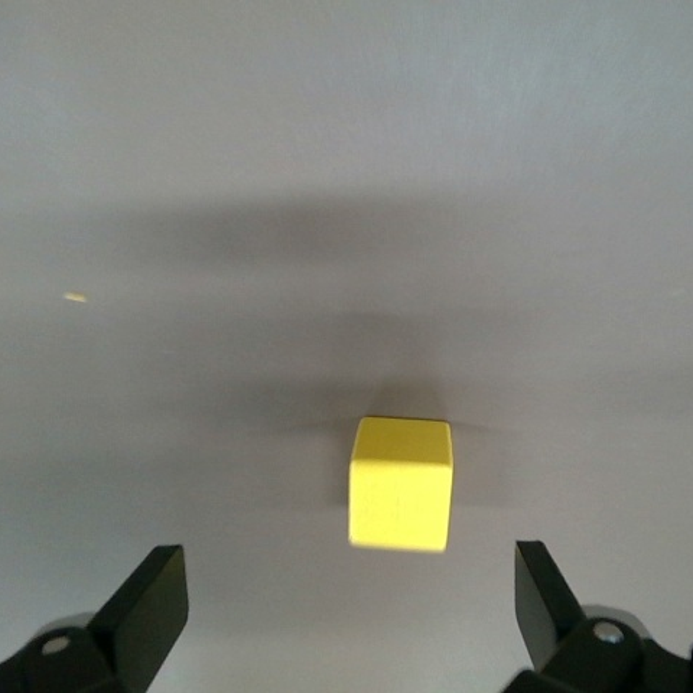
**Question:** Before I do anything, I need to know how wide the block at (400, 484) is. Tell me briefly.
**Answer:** Approximately 0.050 m.

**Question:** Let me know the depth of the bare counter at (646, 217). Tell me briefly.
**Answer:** 0.264 m or so.

